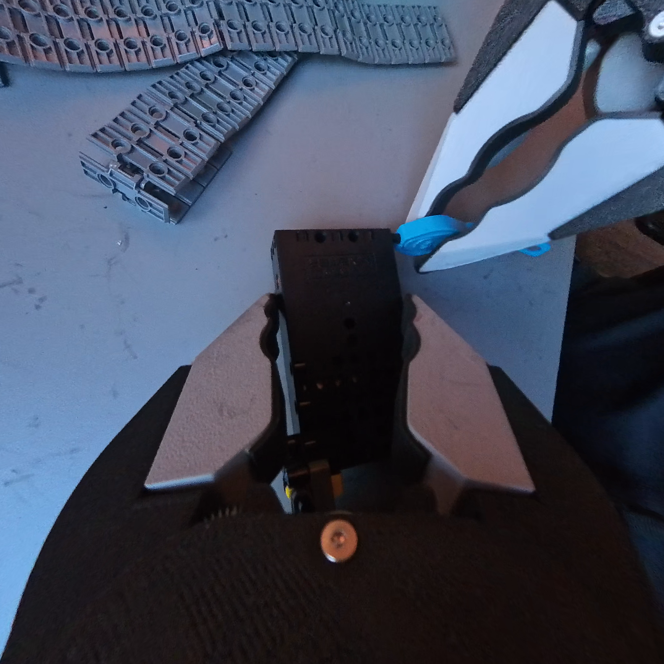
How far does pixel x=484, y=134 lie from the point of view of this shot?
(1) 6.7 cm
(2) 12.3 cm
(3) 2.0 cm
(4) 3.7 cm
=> (2) 12.3 cm
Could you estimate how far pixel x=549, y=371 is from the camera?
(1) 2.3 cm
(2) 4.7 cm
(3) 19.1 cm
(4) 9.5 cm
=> (3) 19.1 cm
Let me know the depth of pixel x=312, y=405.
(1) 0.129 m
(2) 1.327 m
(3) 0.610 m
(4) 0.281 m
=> (1) 0.129 m
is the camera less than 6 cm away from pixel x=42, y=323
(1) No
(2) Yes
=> (1) No
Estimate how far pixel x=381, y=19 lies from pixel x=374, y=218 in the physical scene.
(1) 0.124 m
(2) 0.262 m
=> (1) 0.124 m
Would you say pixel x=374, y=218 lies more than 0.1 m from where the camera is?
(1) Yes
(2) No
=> (1) Yes
